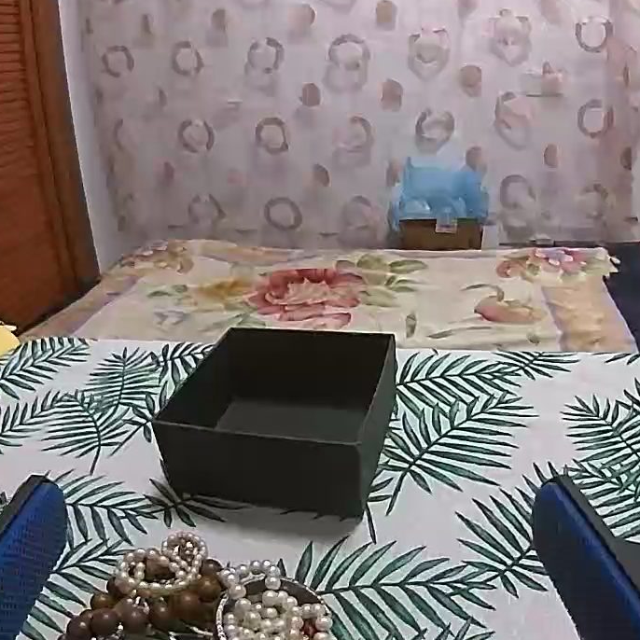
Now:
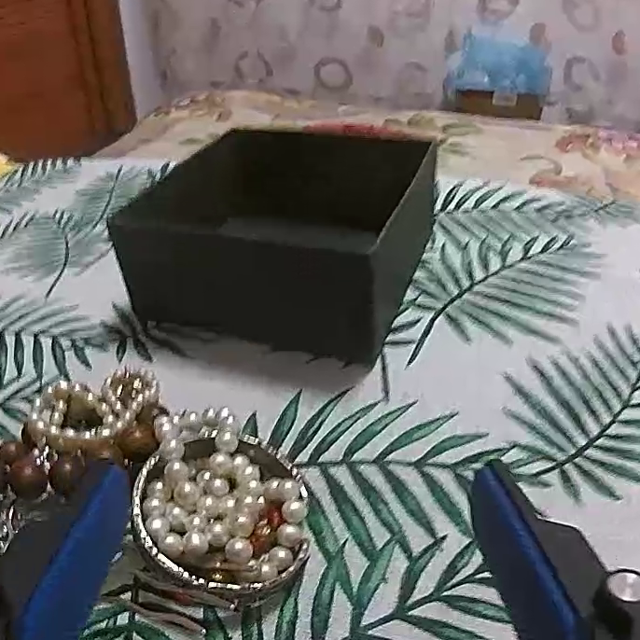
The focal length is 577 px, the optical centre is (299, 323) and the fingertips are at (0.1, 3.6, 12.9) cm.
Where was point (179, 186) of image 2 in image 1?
[199, 386]
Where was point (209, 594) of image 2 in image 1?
out of view
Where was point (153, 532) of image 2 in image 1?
out of view
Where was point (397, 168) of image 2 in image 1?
[366, 359]
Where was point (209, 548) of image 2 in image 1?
out of view
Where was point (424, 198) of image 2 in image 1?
[389, 382]
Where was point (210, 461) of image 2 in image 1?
[262, 597]
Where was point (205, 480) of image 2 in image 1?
[260, 609]
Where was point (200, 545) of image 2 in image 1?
out of view
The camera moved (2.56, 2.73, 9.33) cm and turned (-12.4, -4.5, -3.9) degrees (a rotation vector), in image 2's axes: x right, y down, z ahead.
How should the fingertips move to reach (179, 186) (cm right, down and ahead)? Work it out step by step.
In image 1: (199, 386)
Lens distortion: too large to triangulate
Depth ≈ 30.0 cm
Right of the camera ≈ -6.5 cm
Down from the camera ≈ -7.4 cm
From the fingertips = (right, down, depth) − fingertips = (-6.5, -7.4, 30.0) − (0.1, 3.6, 12.9) = (-6.6, -11.0, 17.1) cm
If I closed now, would that point be between the fingertips? no
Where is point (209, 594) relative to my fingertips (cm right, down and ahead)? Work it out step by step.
In image 1: out of view, so can't triangulate
Depth ≈ 15.0 cm
Right of the camera ≈ -2.6 cm
Down from the camera ≈ 7.7 cm
From the fingertips = (right, down, depth) − fingertips = (-2.6, 7.7, 15.0) − (0.1, 3.6, 12.9) = (-2.7, 4.1, 2.1) cm
If I closed now, would that point be between the fingertips? no
